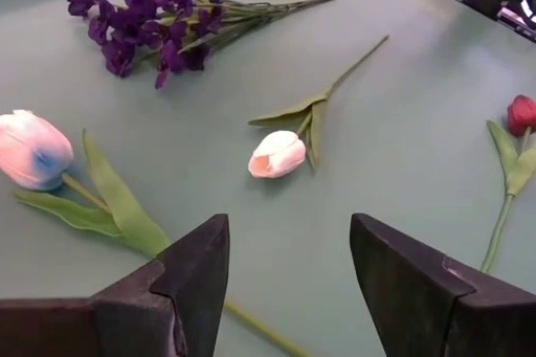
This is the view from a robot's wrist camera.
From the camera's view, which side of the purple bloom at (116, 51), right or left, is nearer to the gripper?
right
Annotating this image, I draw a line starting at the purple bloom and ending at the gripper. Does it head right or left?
right
